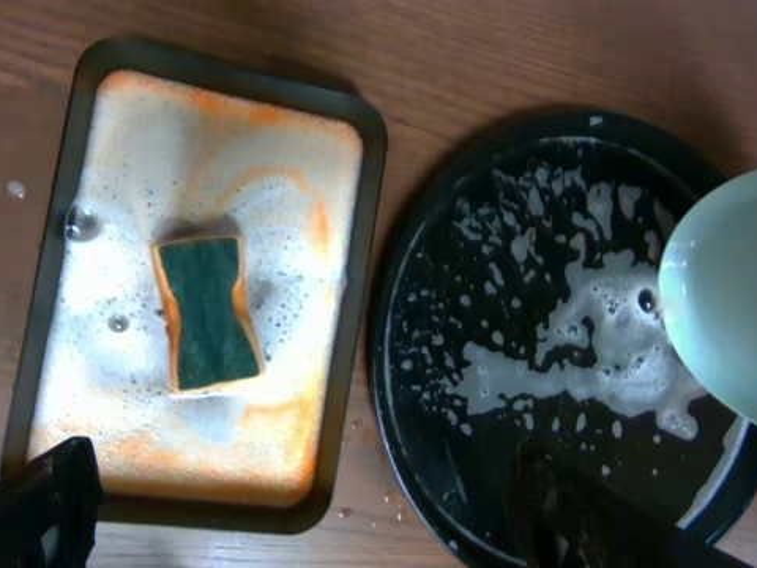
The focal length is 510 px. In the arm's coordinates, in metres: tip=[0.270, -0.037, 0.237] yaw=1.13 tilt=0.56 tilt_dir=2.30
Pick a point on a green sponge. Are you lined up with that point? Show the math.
Green sponge: pixel (208, 311)
Going straight down, the gripper lands at: (215, 359)
Error right in the picture ≈ -0.003 m
Error up in the picture ≈ 0.028 m
Picture right, in the arm's axes = (cos(yaw), sin(yaw)) = (cos(1.13), sin(1.13)) = (0.427, 0.904)
Picture up, in the arm's axes = (-sin(yaw), cos(yaw)) = (-0.904, 0.427)
Move = error right × picture right + error up × picture up = -0.003 × (0.427, 0.904) + 0.028 × (-0.904, 0.427) = (-0.027, 0.009) m
Target = tip + move = (0.270, -0.037) + (-0.027, 0.009) = (0.243, -0.028) m
Distance to move = √((-0.027)² + 0.009²) = 0.028 m
Lined up (within 0.02 m)? 0.028 ≥ 0.02, so no
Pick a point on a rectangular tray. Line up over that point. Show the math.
Rectangular tray: pixel (368, 237)
Going straight down, the gripper lands at: (215, 359)
Error right in the picture ≈ 0.103 m
Error up in the picture ≈ 0.080 m
Picture right, in the arm's axes = (cos(yaw), sin(yaw)) = (cos(1.13), sin(1.13)) = (0.427, 0.904)
Picture up, in the arm's axes = (-sin(yaw), cos(yaw)) = (-0.904, 0.427)
Move = error right × picture right + error up × picture up = 0.103 × (0.427, 0.904) + 0.080 × (-0.904, 0.427) = (-0.028, 0.127) m
Target = tip + move = (0.270, -0.037) + (-0.028, 0.127) = (0.242, 0.090) m
Distance to move = √((-0.028)² + 0.127²) = 0.130 m
Already lined up (within 0.02 m)? 0.130 ≥ 0.02, so no
